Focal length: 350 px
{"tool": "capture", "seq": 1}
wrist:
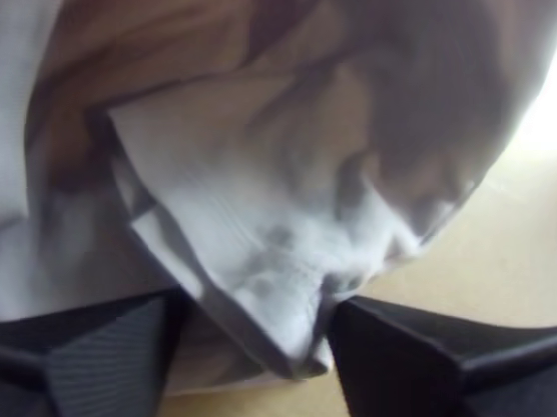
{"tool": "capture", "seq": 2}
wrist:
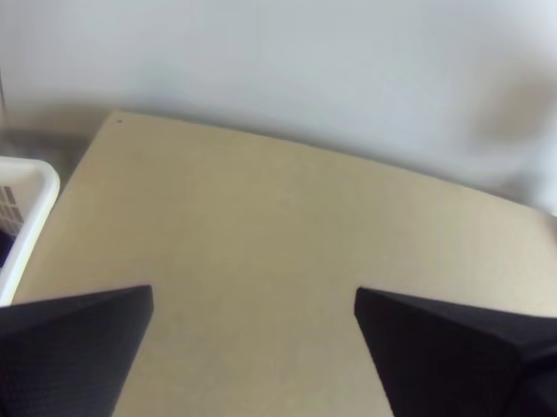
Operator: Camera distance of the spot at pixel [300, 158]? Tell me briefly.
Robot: 52.8 cm.
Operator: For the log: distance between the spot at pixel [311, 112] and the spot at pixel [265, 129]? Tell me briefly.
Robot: 9.6 cm
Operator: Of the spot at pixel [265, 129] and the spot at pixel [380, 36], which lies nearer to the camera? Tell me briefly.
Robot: That's the spot at pixel [380, 36].
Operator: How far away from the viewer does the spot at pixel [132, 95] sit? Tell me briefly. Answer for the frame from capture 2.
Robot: It's 61.1 cm away.
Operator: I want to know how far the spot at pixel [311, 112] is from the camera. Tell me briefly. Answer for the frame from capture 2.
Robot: 63.3 cm from the camera.
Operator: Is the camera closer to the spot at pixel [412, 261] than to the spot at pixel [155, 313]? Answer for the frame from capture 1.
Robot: no
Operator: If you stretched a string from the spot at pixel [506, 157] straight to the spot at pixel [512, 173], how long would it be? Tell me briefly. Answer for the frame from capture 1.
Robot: Straight line: 1.0 cm.
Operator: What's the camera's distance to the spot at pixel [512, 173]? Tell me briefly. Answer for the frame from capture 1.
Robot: It's about 16.3 cm away.
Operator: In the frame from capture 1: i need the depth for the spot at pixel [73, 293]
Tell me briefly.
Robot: 10.0 cm or so.
